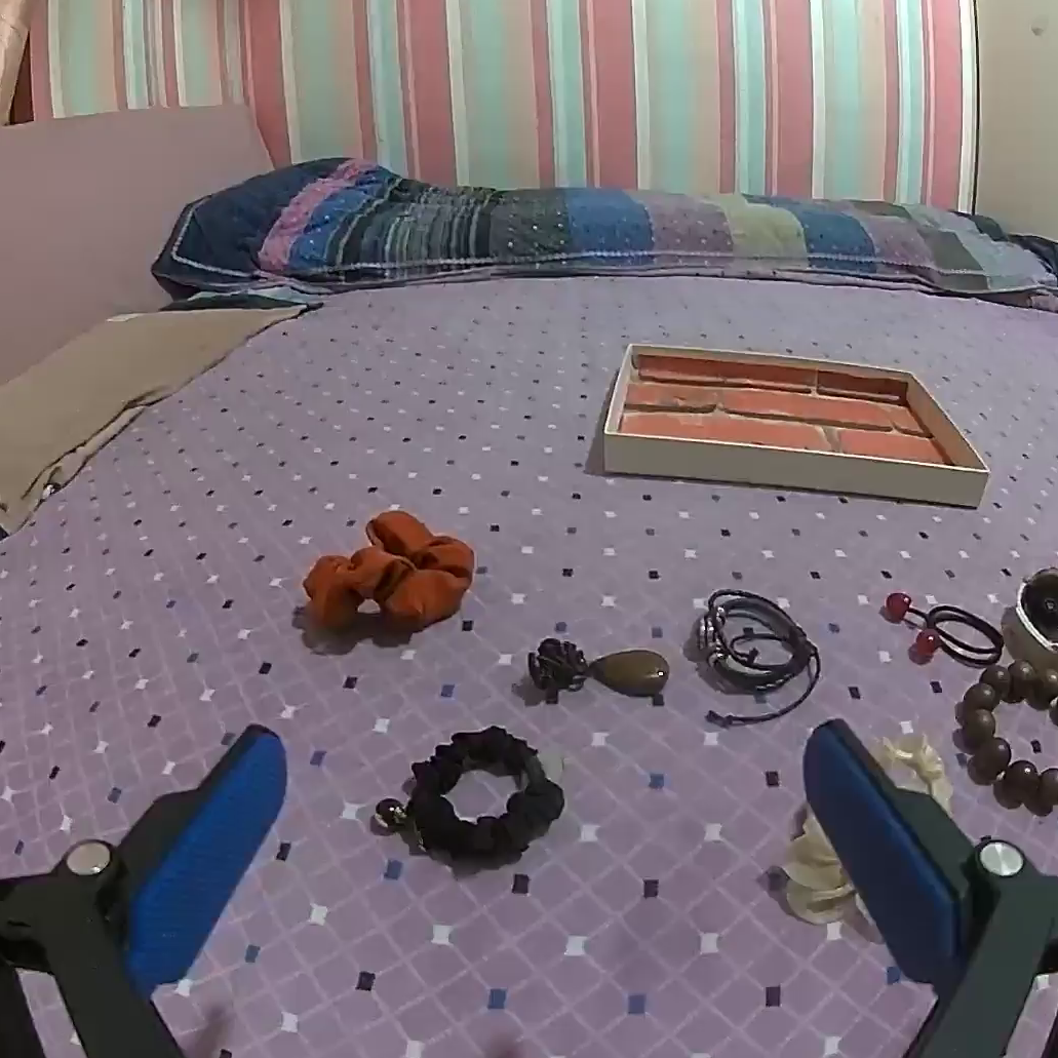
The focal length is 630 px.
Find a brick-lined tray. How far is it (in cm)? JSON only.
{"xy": [707, 415], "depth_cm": 59.1}
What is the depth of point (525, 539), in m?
0.43
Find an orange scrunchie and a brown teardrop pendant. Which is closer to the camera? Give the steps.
Orange scrunchie: at (417, 573), depth ≈ 34.8 cm
Brown teardrop pendant: at (633, 670), depth ≈ 31.1 cm
Comparison: 31.1 < 34.8
Closer: brown teardrop pendant
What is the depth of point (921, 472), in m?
0.44
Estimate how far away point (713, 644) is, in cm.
31.8
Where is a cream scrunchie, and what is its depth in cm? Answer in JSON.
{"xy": [816, 892], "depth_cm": 20.6}
